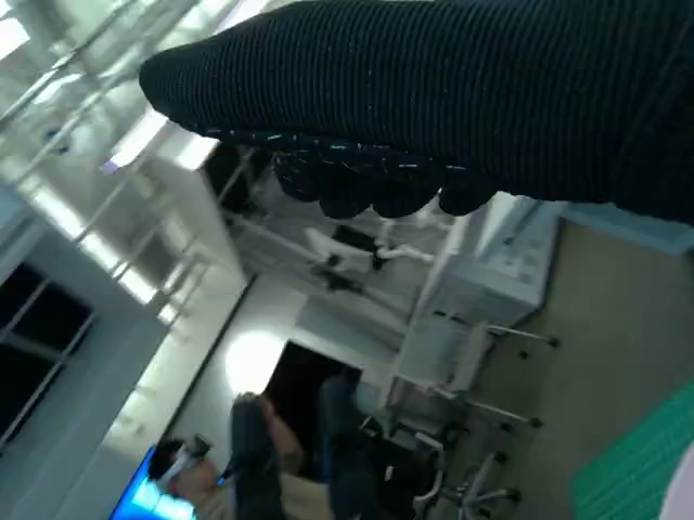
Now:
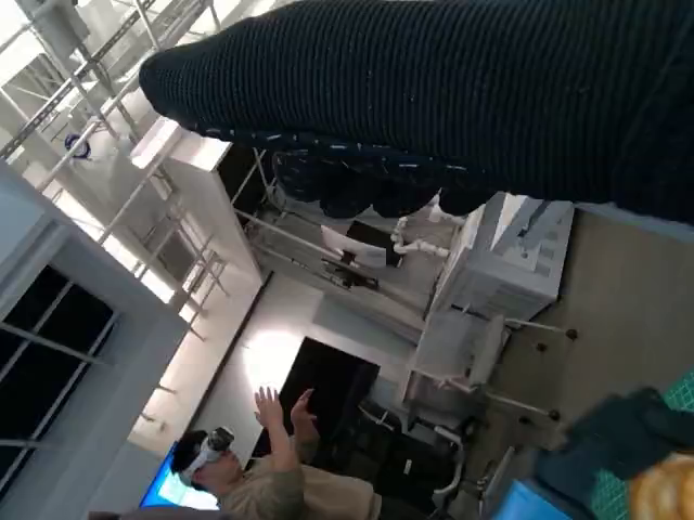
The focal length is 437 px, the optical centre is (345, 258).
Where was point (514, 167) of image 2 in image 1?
on the gripper
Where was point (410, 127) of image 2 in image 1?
on the gripper
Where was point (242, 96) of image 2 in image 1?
on the gripper
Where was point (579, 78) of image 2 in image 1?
on the gripper
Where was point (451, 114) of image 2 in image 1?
on the gripper
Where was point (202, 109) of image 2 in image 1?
on the gripper
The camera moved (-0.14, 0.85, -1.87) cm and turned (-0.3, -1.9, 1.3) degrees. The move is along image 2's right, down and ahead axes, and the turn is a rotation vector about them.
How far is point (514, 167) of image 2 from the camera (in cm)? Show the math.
Same point in image 1: it moves with the camera, so can't triangulate
Depth ≈ 6.8 cm
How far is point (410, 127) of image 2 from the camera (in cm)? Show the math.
Same point in image 1: it moves with the camera, so can't triangulate
Depth ≈ 7.1 cm
